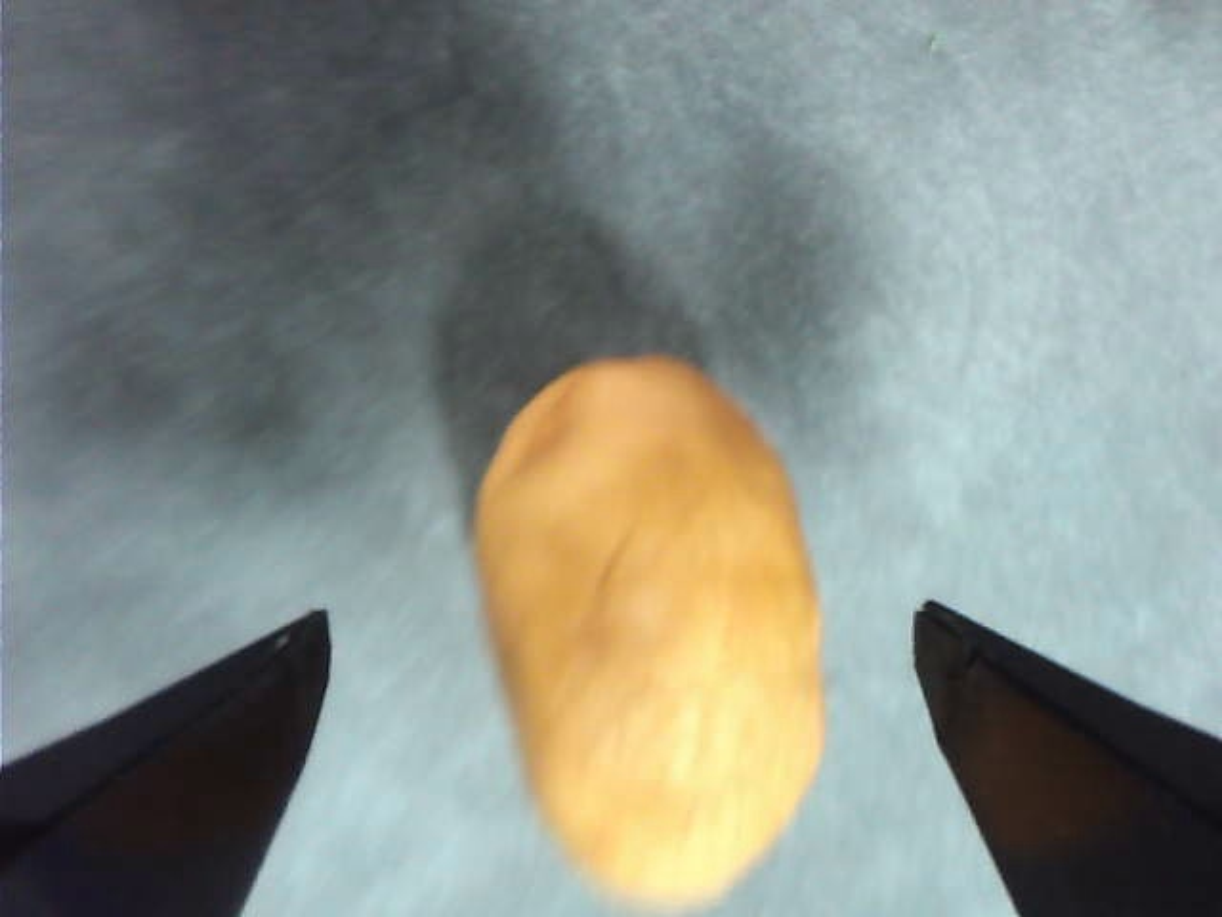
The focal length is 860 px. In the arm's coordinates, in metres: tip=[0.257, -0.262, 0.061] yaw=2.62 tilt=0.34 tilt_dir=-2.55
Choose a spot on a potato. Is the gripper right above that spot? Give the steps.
Potato: pixel (650, 575)
Going straight down, the gripper lands at: (624, 634)
Offset right in the picture ≈ 0.003 m
Offset up in the picture ≈ 0.010 m
Picture right, in the arm's axes = (cos(yaw), sin(yaw)) = (cos(2.62), sin(2.62)) = (-0.867, 0.498)
Picture up, in the arm's axes = (-sin(yaw), cos(yaw)) = (-0.498, -0.867)
Move = offset right × picture right + offset up × picture up = 0.003 × (-0.867, 0.498) + 0.010 × (-0.498, -0.867) = (-0.008, -0.007) m
New position = tip + move = (0.257, -0.262) + (-0.008, -0.007) = (0.249, -0.269) m
Length of the move = √((-0.008)² + (-0.007)²) = 0.011 m
Lined up (within 0.02 m)? 0.011 < 0.02, so yes
